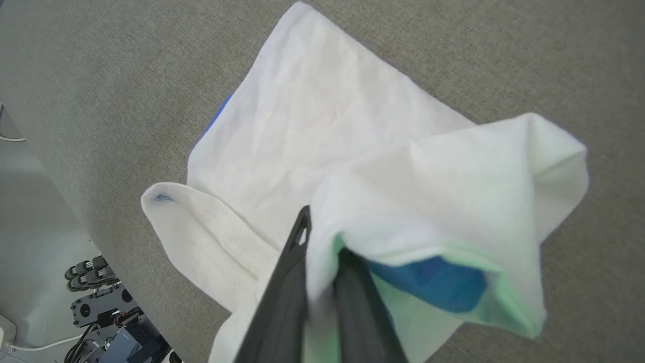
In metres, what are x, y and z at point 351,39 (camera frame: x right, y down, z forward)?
(0.022, -0.096, 0.169)

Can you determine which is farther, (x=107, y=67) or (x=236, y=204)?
(x=107, y=67)

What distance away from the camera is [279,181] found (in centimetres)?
16.3

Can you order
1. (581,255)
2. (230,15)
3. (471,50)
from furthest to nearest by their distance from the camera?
(230,15)
(471,50)
(581,255)

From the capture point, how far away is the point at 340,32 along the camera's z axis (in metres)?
0.170

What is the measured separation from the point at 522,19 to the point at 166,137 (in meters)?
0.273

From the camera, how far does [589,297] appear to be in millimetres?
130

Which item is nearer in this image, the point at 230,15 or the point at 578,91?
the point at 578,91

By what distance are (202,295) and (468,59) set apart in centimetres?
24.7

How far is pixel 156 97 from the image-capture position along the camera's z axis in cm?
20.1

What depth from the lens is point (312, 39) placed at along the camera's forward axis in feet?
0.563

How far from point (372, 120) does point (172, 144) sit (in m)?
0.153

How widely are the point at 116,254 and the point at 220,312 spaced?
11.2 centimetres

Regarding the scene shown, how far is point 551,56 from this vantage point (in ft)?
0.506

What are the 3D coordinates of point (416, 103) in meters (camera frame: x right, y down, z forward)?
(0.060, -0.048, 0.153)

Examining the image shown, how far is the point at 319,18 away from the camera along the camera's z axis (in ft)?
0.570

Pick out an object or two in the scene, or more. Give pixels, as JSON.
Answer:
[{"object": "pinched white cloth", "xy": [443, 191]}]

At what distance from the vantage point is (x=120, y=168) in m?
0.209
